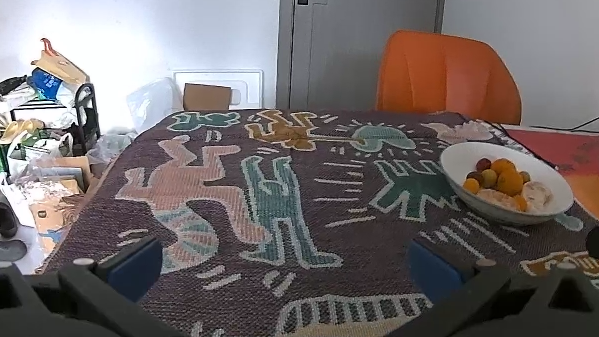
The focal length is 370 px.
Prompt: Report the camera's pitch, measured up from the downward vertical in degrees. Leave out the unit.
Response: 62

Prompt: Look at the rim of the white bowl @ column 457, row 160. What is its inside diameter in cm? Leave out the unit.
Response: 18.4

